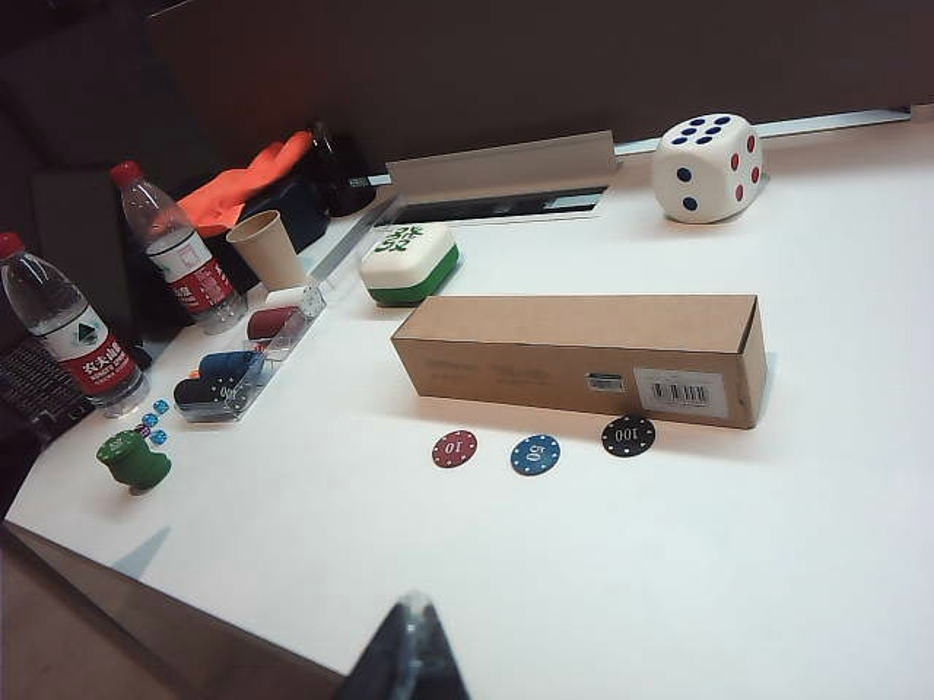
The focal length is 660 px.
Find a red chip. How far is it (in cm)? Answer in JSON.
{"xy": [454, 448], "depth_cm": 53.8}
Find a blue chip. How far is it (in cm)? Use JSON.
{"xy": [537, 455], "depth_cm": 49.9}
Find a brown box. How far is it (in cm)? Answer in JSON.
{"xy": [584, 358], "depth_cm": 48.2}
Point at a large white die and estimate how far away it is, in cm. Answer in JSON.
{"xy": [707, 168], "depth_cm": 63.0}
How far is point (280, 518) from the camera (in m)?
0.547
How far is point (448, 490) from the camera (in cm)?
50.4
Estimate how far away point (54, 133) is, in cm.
146.3
